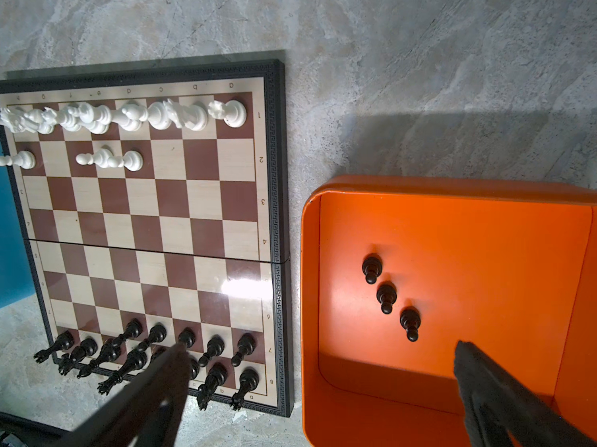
<question>Which item is farther from the fingertips of the robot's gripper, the black pawn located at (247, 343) or the board located at (159, 244)?</question>
<answer>the board</answer>
<question>gripper too close to the orange tray located at (530, 269). which way should it move sideways, left or right?</question>
<answer>left</answer>
<question>Tell me if the orange tray located at (530, 269) is up or down from the black pawn in this photo.</question>
<answer>up</answer>
